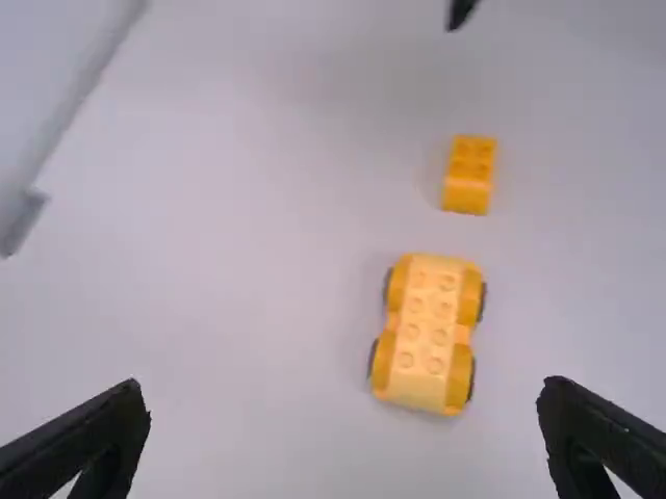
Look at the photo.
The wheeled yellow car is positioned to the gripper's right.
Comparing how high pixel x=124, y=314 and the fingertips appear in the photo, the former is higher.
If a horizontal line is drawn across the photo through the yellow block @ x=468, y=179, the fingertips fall below it.
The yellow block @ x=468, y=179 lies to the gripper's right.
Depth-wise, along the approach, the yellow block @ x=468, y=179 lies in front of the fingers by 8 inches.
